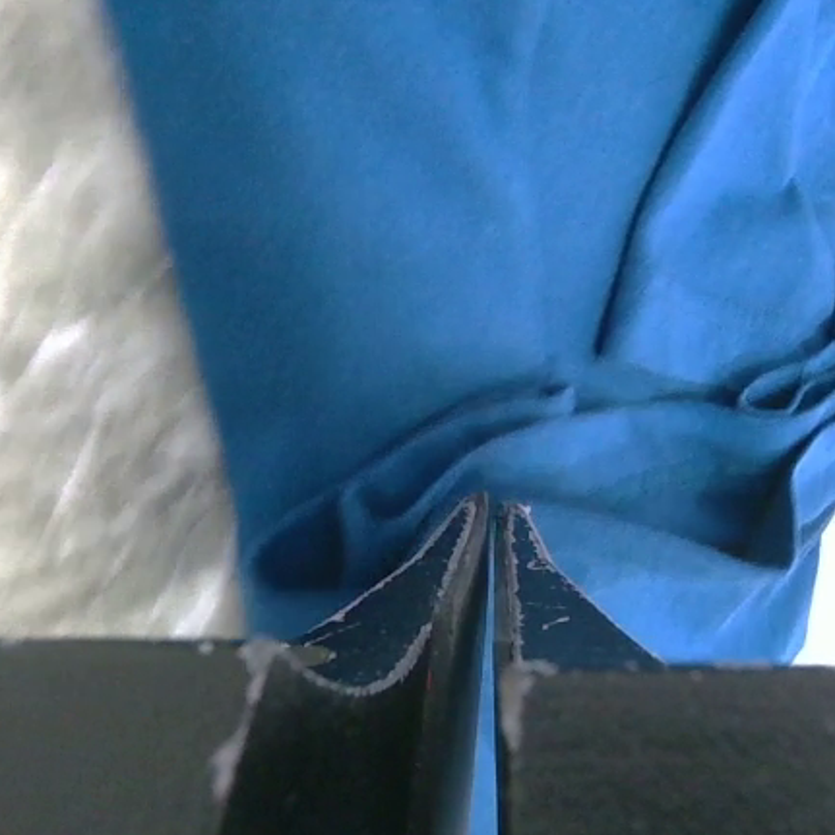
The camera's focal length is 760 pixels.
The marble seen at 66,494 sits 0.074 meters from the gripper's fingertips.
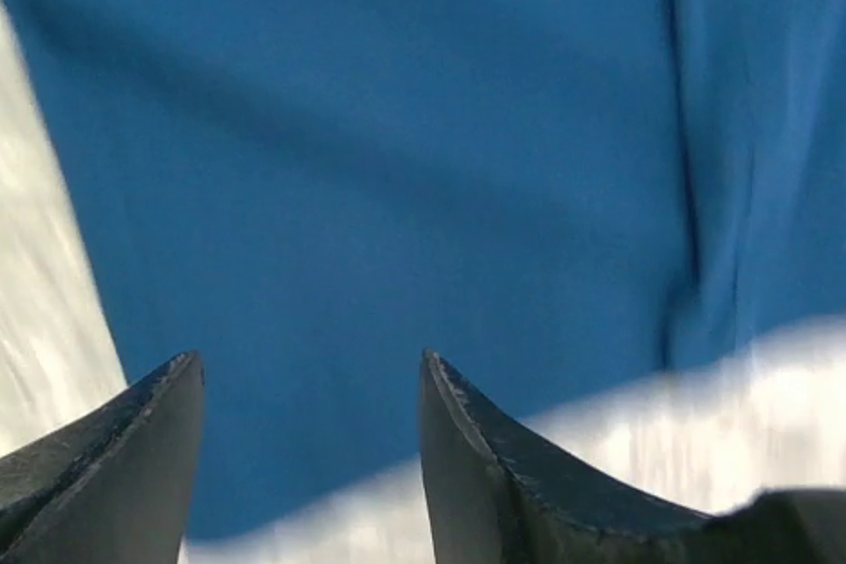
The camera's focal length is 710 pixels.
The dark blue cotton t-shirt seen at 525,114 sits 0.165 meters from the gripper's fingertips.
